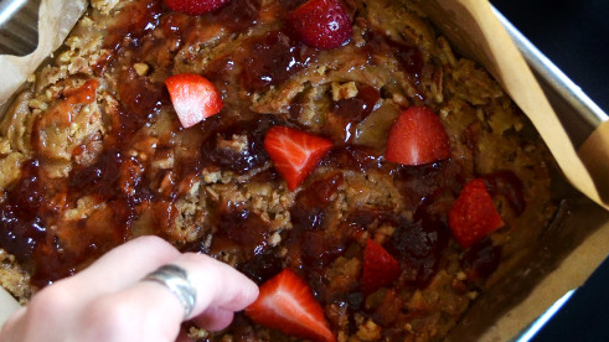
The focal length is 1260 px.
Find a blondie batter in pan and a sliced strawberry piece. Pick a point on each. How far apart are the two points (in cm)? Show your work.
Blondie batter in pan: at (272, 161), depth ≈ 46.8 cm
Sliced strawberry piece: at (292, 309), depth ≈ 45.5 cm
Gap in the image plane ≈ 5.2 cm
Depth gap = 46.8 - 45.5 = 1.3 cm
Distance = √(gap in the image plane² + depth gap²) = √(5.2² + 1.3²) = 5.4 cm
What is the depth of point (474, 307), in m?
0.456
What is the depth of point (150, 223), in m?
0.466
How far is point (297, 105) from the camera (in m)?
0.469
